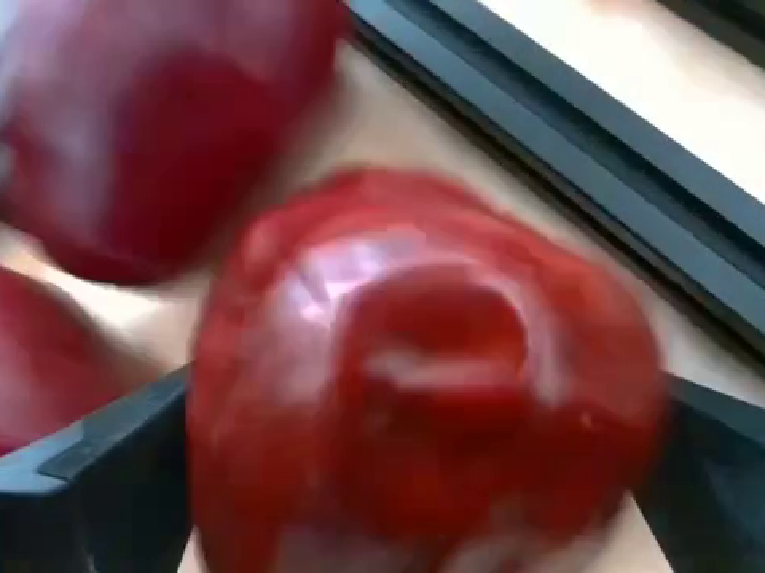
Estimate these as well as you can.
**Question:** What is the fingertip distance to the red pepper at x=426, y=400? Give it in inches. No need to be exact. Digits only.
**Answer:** 2

